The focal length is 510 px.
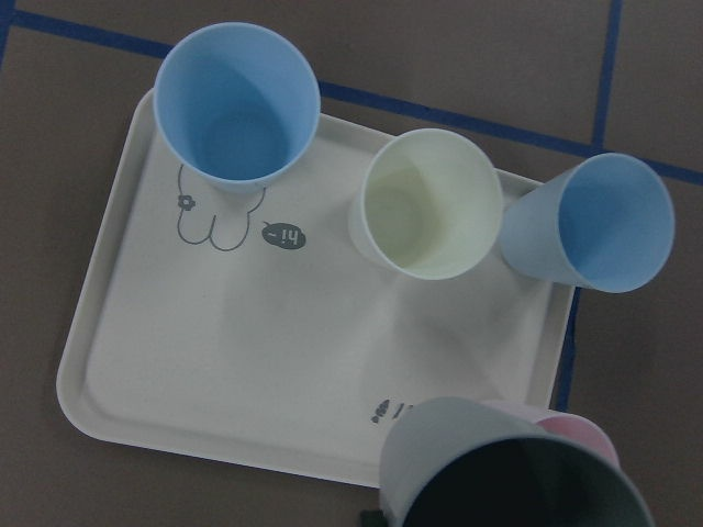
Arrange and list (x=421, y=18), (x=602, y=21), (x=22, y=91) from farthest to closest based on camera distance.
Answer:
(x=602, y=21)
(x=421, y=18)
(x=22, y=91)

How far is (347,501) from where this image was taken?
33.1 cm

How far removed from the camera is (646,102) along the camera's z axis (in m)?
0.39

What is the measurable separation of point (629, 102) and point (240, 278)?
0.32 meters

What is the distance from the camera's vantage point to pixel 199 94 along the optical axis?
28.5 cm

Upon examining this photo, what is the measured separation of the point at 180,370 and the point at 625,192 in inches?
11.36

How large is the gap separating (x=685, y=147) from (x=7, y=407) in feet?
1.64

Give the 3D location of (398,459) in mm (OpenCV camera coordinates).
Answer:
(17, 71, 187)

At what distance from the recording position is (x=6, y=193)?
0.29 metres

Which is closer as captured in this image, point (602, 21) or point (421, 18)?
point (421, 18)

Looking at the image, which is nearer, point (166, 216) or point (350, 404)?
point (166, 216)

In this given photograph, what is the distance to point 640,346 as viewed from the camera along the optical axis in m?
0.38

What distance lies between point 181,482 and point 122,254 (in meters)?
0.14

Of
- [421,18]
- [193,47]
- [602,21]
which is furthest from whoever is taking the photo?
[602,21]

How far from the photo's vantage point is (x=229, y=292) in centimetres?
31.8

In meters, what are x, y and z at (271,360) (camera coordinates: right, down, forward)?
(-0.050, 0.059, 0.322)

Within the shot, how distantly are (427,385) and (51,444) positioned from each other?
23.2 cm

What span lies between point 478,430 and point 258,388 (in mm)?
178

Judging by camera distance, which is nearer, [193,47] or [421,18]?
[193,47]

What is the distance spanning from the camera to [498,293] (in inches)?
13.92

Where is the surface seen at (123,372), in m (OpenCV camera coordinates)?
(-0.135, 0.063, 0.303)

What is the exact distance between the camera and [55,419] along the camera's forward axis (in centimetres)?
29.6

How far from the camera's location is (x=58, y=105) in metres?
0.30
